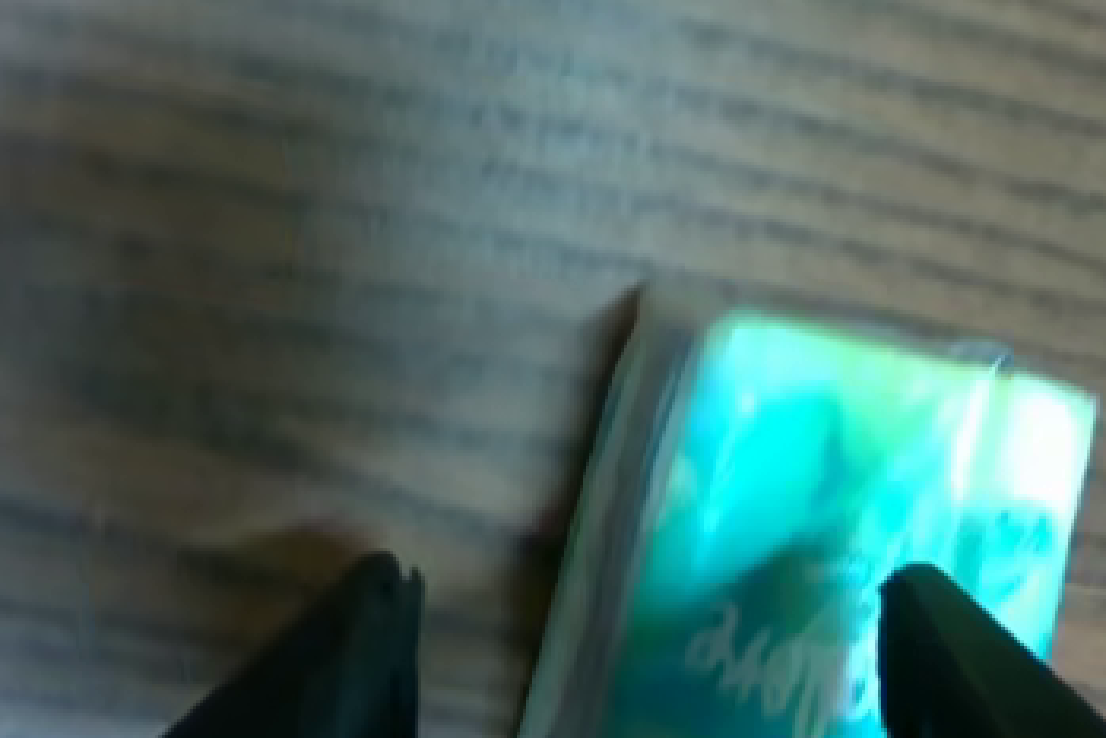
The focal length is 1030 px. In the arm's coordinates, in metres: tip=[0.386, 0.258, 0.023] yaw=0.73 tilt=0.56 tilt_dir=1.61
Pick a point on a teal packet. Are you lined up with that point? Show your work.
Teal packet: at (822, 451)
Where the gripper would land: (658, 599)
Offset right in the image: about 0.015 m
Offset up in the image: about 0.014 m
Image right, in the arm's axes = (cos(yaw), sin(yaw)) = (cos(0.73), sin(0.73)) = (0.745, 0.667)
Image up, in the arm's axes = (-sin(yaw), cos(yaw)) = (-0.667, 0.745)
Move = offset right * image right + offset up * image up = 0.015 * (0.745, 0.667) + 0.014 * (-0.667, 0.745) = (0.002, 0.020) m
Target = tip + move = (0.386, 0.258) + (0.002, 0.020) = (0.388, 0.278) m
Distance to move = sqrt(0.002^2 + 0.020^2) = 0.02010 m
Lined up (within 0.02 m)? 0.02010 >= 0.02, so no
